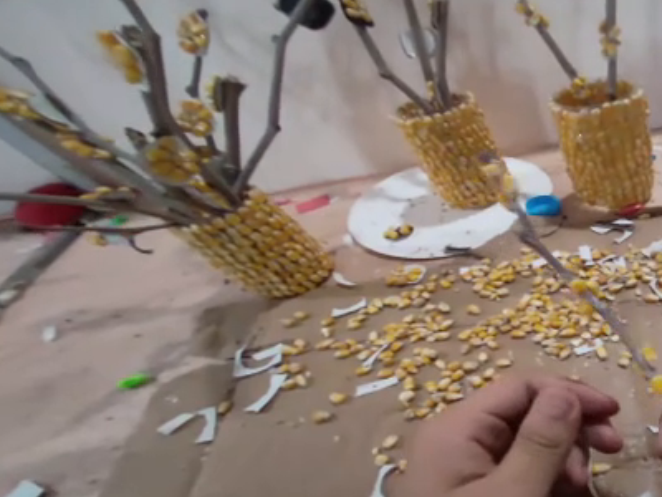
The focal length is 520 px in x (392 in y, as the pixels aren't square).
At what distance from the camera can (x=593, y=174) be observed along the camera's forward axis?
0.395 meters

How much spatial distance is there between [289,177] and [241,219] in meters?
0.249

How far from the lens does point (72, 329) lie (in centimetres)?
62.6

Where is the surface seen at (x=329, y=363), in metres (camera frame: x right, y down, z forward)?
(-0.002, 0.110, 0.414)

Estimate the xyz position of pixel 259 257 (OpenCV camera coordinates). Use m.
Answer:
(-0.049, 0.011, 0.479)

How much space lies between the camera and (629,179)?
38.6 cm

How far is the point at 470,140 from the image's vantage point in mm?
459

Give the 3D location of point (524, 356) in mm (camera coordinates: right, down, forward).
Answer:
(116, 94, 326)

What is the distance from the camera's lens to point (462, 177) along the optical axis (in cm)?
48.4

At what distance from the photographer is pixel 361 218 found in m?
0.577

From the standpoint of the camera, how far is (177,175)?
348 mm

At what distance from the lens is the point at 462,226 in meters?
0.489

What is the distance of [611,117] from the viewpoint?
348 millimetres

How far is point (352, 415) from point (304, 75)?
446 millimetres
